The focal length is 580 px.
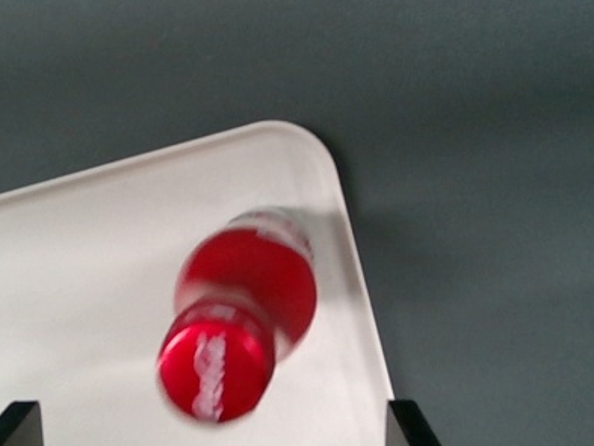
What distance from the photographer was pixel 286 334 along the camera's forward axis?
0.606 ft

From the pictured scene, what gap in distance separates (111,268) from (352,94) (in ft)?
0.527

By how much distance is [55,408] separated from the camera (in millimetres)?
321

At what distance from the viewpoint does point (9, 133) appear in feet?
1.007

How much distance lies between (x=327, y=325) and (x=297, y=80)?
0.431 ft

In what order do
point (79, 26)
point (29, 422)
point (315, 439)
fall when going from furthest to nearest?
point (315, 439) → point (79, 26) → point (29, 422)

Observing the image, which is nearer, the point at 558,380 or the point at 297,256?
the point at 297,256

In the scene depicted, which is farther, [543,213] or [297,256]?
[543,213]

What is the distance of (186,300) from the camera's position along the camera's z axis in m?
0.188

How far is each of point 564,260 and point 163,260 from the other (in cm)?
21.2

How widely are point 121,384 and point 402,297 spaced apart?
162mm

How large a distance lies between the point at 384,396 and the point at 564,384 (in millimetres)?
95

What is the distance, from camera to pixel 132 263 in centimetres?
31.4

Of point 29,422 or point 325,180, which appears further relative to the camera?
point 325,180

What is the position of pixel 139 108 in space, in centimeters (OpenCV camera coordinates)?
(-8.5, -6.2, 30.6)

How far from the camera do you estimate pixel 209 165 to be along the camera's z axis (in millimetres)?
309

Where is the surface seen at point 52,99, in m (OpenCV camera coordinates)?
(-0.133, -0.068, 0.305)

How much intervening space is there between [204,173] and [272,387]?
0.123 metres

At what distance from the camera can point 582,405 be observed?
32.4 centimetres

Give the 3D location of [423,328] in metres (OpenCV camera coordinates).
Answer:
(0.067, 0.057, 0.320)

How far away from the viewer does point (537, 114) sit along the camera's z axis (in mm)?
309

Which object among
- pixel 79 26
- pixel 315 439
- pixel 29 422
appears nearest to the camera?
pixel 29 422

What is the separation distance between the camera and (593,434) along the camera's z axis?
32.6 cm
